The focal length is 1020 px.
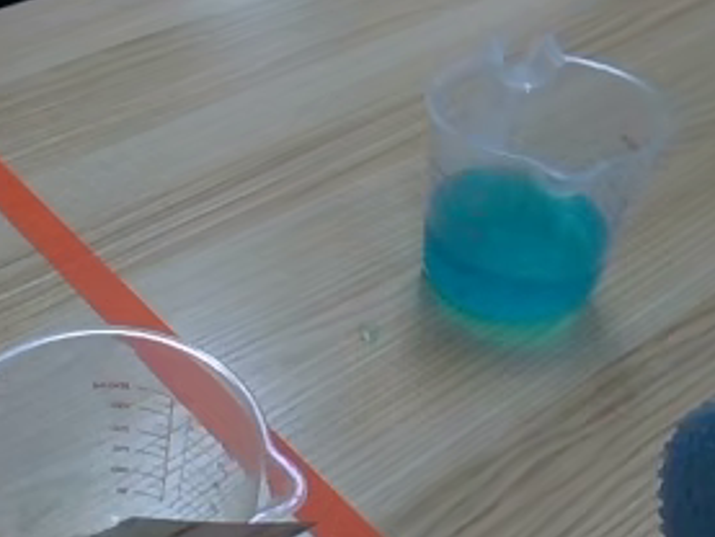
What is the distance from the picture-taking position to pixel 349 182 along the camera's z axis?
52.0 centimetres

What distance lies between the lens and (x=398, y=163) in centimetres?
53.7

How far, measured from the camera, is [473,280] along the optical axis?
438 mm

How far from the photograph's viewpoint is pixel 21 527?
1.027 ft

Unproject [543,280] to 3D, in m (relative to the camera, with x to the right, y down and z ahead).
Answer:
(0.074, 0.006, 0.436)

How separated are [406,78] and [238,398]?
35.0cm

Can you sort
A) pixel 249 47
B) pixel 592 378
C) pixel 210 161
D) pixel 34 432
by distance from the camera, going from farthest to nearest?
pixel 249 47 > pixel 210 161 > pixel 592 378 > pixel 34 432

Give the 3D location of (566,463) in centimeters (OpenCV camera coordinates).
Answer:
(7.9, 7.6, 40.4)

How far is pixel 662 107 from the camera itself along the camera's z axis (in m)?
0.437

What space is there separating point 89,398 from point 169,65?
0.312 meters

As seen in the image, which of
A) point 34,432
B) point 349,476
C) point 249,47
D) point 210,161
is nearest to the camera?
point 34,432

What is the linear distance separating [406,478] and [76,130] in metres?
0.260

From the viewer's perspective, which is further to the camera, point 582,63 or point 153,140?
point 153,140

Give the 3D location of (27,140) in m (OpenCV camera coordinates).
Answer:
(-0.168, -0.066, 0.508)

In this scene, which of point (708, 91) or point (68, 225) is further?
point (708, 91)

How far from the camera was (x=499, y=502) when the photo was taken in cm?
38.5

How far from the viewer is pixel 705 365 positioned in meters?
0.458

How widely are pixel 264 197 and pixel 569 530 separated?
216 mm

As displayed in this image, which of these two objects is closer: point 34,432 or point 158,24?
point 34,432

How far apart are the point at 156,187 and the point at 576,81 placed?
0.195 m

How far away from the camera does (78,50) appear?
1.892 feet

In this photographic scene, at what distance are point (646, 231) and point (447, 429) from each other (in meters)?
0.173

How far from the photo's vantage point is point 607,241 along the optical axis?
0.444m
